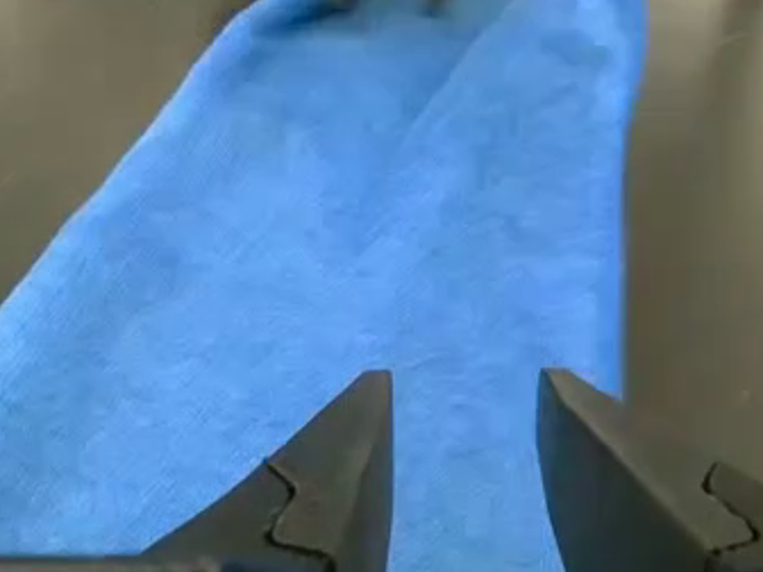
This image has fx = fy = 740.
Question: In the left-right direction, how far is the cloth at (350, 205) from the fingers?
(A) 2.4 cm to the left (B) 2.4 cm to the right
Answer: A

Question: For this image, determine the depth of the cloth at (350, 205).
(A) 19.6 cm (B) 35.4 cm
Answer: A

